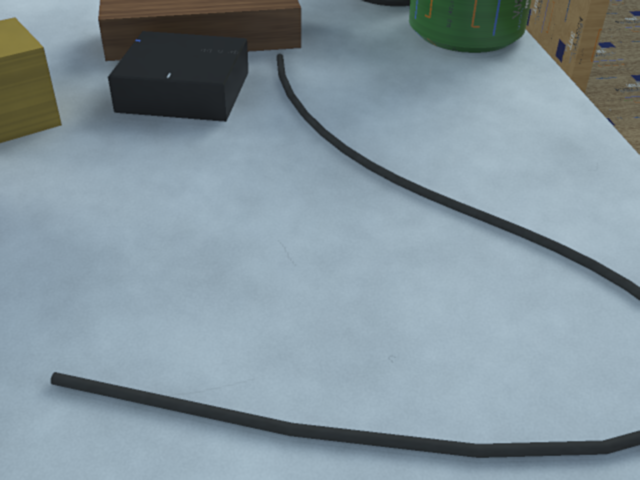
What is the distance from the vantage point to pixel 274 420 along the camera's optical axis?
0.234 meters

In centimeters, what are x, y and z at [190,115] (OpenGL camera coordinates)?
(-6.7, 6.4, -38.4)

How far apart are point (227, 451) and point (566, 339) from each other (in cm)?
12.8

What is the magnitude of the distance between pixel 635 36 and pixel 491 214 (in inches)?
109.25

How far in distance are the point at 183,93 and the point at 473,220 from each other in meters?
0.160

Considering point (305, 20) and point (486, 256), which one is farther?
point (305, 20)

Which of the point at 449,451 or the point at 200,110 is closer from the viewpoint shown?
the point at 449,451

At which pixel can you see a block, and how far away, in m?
[200, 18], 0.431 m

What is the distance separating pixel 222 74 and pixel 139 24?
0.270 feet

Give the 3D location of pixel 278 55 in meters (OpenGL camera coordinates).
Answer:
(-0.024, 0.109, -0.437)

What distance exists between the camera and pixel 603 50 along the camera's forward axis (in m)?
2.658

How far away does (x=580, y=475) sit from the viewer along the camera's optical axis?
22.5 centimetres

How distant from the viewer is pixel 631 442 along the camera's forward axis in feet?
0.756

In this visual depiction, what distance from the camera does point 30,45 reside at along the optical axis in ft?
1.159

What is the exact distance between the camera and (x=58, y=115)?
1.231 feet

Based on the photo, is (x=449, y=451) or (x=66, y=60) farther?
(x=66, y=60)

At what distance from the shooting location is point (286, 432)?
0.232m

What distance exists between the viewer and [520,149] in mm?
369
